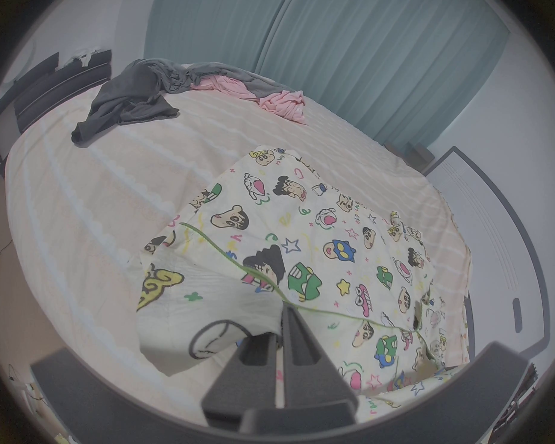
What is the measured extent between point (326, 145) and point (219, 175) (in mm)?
389

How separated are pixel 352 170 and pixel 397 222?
20.0 cm

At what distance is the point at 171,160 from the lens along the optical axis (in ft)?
0.678

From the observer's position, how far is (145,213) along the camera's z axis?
15.2 centimetres

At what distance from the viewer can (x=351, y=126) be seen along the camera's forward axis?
2.906ft

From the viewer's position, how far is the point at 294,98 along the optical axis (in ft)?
1.430

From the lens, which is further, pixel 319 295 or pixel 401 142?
pixel 401 142

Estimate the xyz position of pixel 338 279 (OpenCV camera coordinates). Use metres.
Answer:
(0.082, 0.077, 0.192)

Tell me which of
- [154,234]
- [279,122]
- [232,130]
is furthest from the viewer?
[279,122]

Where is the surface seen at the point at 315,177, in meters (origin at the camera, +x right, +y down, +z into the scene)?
(0.072, -0.085, 0.289)

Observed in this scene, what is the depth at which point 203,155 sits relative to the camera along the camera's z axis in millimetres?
235

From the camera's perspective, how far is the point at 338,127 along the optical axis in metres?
0.706

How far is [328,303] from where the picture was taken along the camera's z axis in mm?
166

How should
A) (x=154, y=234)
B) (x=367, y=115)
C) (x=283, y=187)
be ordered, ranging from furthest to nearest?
(x=367, y=115), (x=283, y=187), (x=154, y=234)

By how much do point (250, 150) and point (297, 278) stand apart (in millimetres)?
249

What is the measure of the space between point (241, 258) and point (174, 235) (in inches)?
2.60

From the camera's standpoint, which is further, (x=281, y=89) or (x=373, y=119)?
(x=373, y=119)

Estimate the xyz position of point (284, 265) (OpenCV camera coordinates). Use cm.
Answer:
(0.7, 4.9, 16.9)

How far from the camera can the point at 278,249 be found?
0.582ft

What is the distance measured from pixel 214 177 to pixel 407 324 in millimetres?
410

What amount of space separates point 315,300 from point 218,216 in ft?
0.491

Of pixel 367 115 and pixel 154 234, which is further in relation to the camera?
pixel 367 115

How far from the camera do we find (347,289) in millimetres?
187
